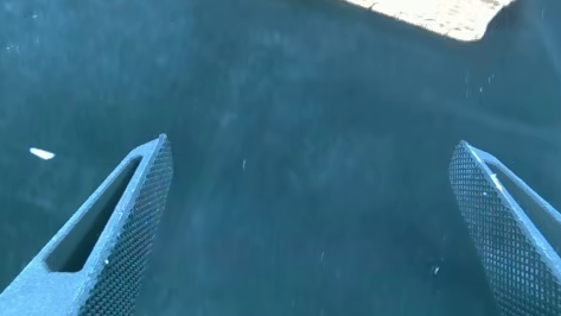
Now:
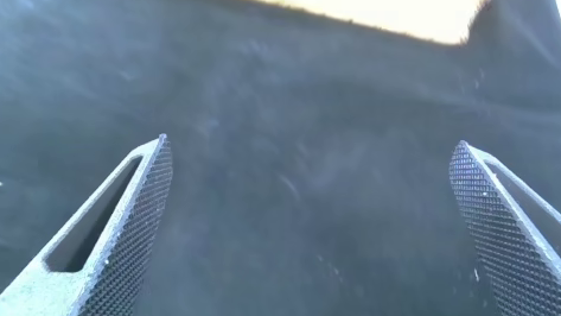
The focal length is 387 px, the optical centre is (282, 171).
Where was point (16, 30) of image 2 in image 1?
[60, 3]
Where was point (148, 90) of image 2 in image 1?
[178, 76]
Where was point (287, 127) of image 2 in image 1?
[297, 123]
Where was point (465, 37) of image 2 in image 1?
[481, 39]
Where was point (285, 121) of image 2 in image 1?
[296, 116]
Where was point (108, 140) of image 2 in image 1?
[142, 123]
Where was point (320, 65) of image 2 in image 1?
[336, 61]
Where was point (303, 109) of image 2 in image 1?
[313, 106]
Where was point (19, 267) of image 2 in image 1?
hidden
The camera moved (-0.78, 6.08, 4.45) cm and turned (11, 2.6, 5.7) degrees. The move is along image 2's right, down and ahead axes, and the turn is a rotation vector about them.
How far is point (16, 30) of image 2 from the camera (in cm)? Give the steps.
Same point in image 1: (60, 3)
Lens distortion: small
Without the rotation = (60, 3) rotated by (-11, -2.6, -5.7) degrees = (38, 104)
Shift in y = 104 − 30 = 74 px
Pixels from centre = 104 − 171 = -67 px
Depth = (focal length × move down − pixels from centre × move ahead) / shift = (387 × 6.08 − (-67) × 4.45) / 74 = (2352.96 − (-298.15)) / 74 = 2651.11 / 74 = 35.8 cm
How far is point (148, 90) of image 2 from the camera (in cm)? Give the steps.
Same point in image 1: (178, 76)
Lens distortion: small
Without the rotation = (178, 76) rotated by (-11, -2.6, -5.7) degrees = (157, 163)
Shift in y = 163 − 90 = 73 px
Pixels from centre = 163 − 171 = -8 px
Depth = (focal length × move down − pixels from centre × move ahead) / shift = (387 × 6.08 − (-8) × 4.45) / 73 = (2352.96 − (-35.6)) / 73 = 2388.56 / 73 = 32.7 cm
